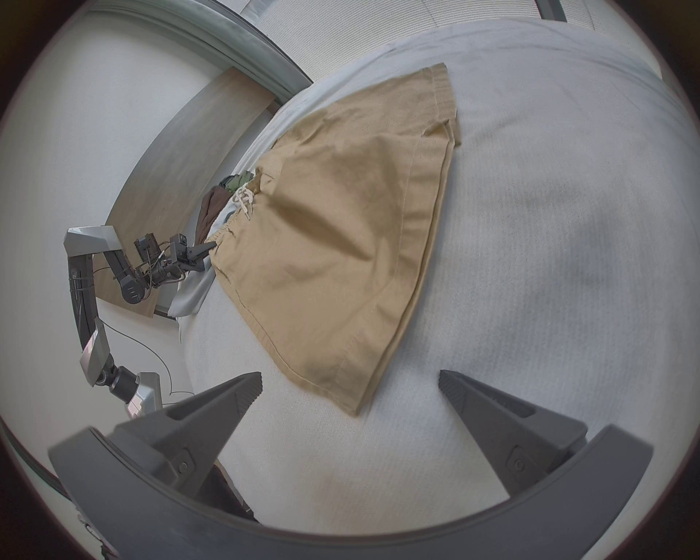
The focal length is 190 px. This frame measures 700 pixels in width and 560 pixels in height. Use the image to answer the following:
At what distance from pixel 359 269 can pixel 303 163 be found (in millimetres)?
138

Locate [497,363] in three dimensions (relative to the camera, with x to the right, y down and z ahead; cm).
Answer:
(7.1, 4.0, 7.1)

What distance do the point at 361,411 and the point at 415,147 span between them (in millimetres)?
171

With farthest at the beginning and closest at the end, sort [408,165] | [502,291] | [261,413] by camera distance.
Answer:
[261,413] → [408,165] → [502,291]

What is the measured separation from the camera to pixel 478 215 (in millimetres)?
99

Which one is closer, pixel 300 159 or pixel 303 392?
pixel 303 392

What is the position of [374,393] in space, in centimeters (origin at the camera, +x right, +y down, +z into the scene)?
(1.5, 6.8, 10.3)

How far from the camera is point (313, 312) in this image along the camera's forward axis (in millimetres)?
156

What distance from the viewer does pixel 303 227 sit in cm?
19.6

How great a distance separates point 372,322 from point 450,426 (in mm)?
71

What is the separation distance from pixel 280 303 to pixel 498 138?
245 millimetres

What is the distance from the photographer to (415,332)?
0.337 feet

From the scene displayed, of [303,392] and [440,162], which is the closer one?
[440,162]

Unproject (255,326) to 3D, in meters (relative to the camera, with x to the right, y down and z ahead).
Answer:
(-0.112, 0.053, 0.206)

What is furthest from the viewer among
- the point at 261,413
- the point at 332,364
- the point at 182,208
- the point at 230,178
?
the point at 182,208

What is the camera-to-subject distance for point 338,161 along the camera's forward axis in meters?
0.155

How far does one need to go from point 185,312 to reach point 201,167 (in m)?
0.820

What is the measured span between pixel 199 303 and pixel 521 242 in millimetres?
575

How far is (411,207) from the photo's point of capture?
10.1 centimetres

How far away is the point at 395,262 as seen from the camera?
12.0 centimetres

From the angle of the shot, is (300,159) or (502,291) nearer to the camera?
(502,291)

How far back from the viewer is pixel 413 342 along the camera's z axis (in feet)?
0.333

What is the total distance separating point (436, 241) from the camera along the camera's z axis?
11.2 cm
